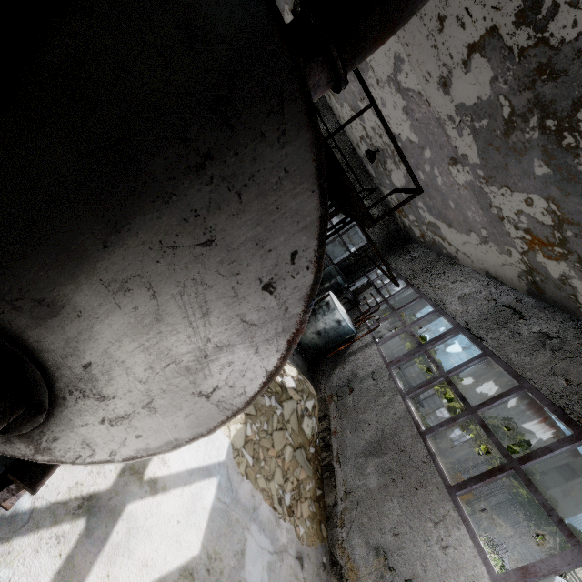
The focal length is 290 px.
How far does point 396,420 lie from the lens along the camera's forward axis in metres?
7.24

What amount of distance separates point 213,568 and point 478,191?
28.7 feet

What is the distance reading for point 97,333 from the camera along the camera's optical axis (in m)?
1.83

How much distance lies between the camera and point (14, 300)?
1765 mm

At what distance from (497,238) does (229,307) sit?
8342mm

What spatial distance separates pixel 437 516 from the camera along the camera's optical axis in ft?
16.8

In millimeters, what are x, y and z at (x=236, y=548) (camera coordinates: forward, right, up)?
(4016, -747, -3558)

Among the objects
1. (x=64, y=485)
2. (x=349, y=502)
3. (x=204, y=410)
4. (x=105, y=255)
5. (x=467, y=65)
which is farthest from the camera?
(x=349, y=502)

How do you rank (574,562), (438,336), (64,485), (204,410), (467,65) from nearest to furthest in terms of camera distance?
1. (204,410)
2. (64,485)
3. (574,562)
4. (467,65)
5. (438,336)

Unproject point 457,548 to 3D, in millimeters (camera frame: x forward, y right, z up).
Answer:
(4605, 2641, -4080)

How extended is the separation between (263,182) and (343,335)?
10123mm

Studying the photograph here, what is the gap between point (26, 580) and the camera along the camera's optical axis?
2.27 m

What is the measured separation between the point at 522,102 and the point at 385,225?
12.1 meters

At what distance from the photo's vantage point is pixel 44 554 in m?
2.43

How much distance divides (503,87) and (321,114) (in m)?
11.7

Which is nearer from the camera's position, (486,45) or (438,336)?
(486,45)

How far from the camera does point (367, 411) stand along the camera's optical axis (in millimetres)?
8031

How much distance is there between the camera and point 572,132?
13.3 feet

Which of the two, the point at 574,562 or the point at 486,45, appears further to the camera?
the point at 486,45

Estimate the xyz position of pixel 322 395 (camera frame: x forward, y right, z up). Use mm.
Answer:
(9836, 1060, -3519)

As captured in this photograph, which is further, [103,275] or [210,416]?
[210,416]

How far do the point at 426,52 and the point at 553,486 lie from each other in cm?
11223

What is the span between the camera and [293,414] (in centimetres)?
658
